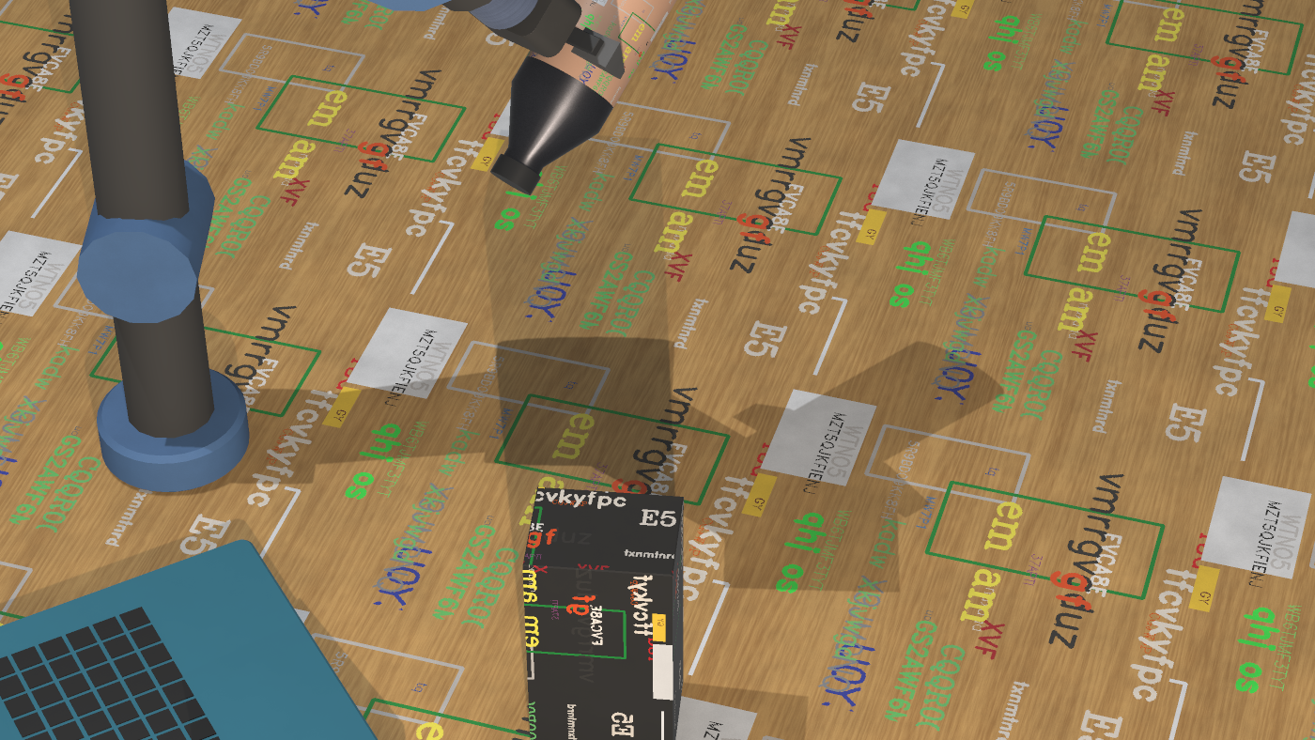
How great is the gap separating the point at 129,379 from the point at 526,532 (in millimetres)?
295

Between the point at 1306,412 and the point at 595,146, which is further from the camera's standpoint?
the point at 595,146

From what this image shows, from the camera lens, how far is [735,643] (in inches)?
84.42

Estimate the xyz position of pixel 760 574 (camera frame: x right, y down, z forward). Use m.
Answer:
(0.070, 0.140, 2.194)

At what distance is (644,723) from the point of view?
2.043 meters

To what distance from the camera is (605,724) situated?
2.048m

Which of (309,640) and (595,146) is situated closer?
(309,640)

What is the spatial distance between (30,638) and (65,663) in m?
0.036

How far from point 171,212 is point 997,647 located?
620 millimetres

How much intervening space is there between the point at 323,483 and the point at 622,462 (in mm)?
211

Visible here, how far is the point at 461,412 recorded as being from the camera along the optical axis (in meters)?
2.319

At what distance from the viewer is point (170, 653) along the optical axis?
6.966 ft

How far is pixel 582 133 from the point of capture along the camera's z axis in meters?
2.041

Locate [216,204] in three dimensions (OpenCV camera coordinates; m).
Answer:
(-0.344, -0.129, 2.502)

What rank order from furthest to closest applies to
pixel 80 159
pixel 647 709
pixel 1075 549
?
pixel 80 159
pixel 1075 549
pixel 647 709

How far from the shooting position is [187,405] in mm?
2234

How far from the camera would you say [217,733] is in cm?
206.9

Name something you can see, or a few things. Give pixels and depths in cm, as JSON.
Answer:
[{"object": "box", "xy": [604, 615], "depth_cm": 198.2}]
